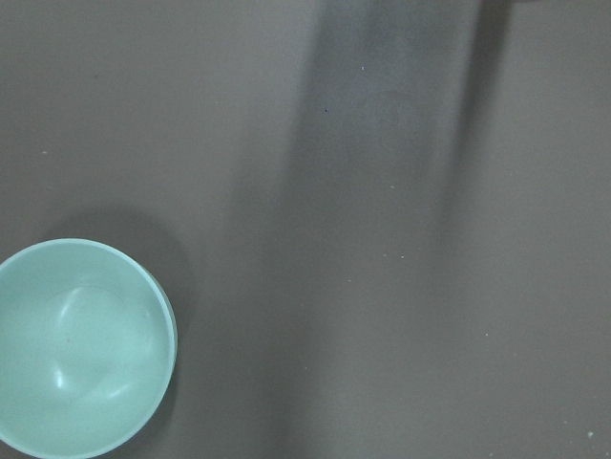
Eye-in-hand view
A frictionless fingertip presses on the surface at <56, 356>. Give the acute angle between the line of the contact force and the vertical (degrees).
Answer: 23 deg
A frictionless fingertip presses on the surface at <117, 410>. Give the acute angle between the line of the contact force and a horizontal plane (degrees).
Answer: 29 deg
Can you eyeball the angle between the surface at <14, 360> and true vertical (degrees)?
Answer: 33 deg
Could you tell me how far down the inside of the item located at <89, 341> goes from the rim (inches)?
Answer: 2.0 inches
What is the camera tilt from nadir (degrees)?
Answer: 5 deg
